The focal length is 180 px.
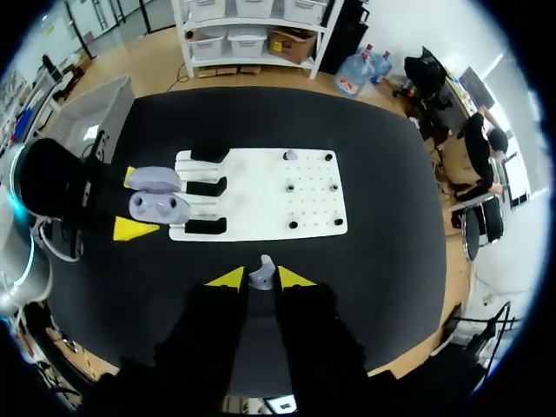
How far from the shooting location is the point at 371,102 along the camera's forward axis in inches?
54.62

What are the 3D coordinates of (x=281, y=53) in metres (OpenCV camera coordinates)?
(0.119, -1.281, 1.192)

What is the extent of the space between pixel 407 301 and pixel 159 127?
659mm

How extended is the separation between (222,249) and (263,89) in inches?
13.97

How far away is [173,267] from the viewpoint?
255mm

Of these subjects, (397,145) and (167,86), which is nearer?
(397,145)

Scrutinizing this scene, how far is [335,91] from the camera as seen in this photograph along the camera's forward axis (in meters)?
1.41

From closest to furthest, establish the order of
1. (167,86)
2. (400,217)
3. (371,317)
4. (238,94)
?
1. (371,317)
2. (400,217)
3. (238,94)
4. (167,86)

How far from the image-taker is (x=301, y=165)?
316 millimetres

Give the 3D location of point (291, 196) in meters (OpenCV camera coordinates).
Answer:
(0.040, -0.009, 0.299)

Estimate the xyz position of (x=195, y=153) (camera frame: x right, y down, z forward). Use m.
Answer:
(-0.116, -0.080, 0.277)

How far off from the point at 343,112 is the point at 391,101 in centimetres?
183.6

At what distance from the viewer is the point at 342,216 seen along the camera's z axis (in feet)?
0.98

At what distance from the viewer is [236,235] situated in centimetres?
27.5

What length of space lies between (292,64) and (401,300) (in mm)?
1722

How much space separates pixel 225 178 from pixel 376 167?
1.017ft

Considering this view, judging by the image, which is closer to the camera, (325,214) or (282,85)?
(325,214)

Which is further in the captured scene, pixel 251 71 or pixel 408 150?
pixel 251 71

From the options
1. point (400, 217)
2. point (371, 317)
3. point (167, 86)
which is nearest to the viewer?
point (371, 317)

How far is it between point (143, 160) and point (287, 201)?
288 mm

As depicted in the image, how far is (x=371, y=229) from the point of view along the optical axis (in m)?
0.30

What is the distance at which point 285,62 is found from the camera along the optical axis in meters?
1.25

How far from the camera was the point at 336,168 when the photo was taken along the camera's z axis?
1.055 ft
